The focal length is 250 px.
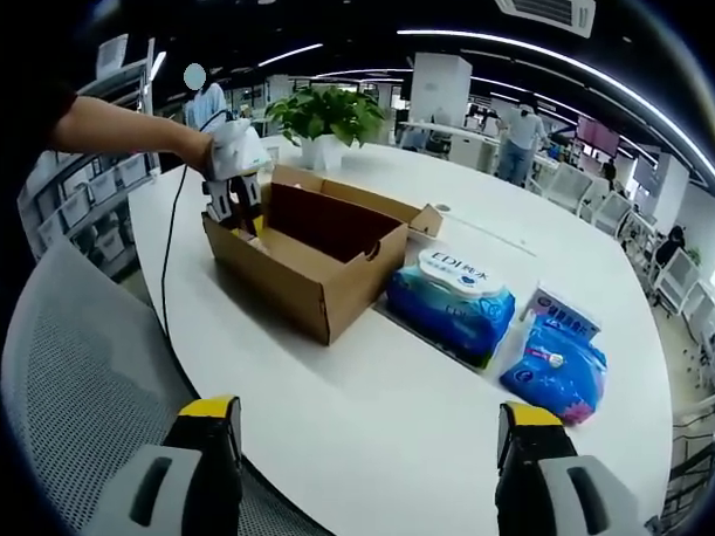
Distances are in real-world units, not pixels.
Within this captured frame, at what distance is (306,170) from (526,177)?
2656mm

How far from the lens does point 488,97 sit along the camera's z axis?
4165 millimetres

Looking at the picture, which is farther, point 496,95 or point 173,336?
point 496,95

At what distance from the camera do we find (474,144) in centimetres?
261.6

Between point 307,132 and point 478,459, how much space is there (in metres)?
0.84

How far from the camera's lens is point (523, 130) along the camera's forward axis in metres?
1.90

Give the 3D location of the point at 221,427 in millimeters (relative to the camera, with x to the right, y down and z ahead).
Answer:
(-54, 61, 71)

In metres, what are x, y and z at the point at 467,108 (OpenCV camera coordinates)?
(2.245, -3.460, 4.066)

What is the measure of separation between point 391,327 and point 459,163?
10.729 feet

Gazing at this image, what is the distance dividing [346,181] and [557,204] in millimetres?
2067

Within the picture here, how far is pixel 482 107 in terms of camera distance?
4.16 meters

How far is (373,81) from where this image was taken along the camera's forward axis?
15.384ft

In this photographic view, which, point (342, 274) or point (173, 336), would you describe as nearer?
point (342, 274)

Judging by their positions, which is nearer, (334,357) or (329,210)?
(334,357)

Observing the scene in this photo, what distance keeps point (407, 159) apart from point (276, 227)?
747mm

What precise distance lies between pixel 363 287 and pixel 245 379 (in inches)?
6.49

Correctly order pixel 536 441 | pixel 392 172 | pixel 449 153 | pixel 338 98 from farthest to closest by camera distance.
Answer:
pixel 449 153
pixel 392 172
pixel 338 98
pixel 536 441

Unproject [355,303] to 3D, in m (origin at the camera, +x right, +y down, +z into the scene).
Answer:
(-0.003, 0.039, 0.270)

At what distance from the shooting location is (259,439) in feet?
0.57

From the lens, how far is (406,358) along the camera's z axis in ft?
0.82

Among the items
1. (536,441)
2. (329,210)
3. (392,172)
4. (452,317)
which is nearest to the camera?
(536,441)

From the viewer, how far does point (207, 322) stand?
0.28 metres

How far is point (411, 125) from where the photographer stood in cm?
329.6
